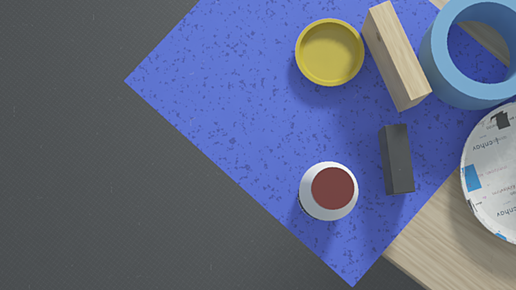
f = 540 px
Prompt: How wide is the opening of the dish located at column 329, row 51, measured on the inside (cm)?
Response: 6

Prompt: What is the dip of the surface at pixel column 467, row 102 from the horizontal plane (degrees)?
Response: 90

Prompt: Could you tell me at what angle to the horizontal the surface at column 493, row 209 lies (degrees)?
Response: 0

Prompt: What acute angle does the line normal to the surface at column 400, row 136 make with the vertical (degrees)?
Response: 0

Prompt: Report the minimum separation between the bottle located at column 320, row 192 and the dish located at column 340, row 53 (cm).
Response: 8

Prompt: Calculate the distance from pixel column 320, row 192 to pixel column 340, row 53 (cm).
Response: 20

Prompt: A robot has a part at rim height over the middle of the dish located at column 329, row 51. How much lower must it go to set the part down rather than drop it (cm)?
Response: 1

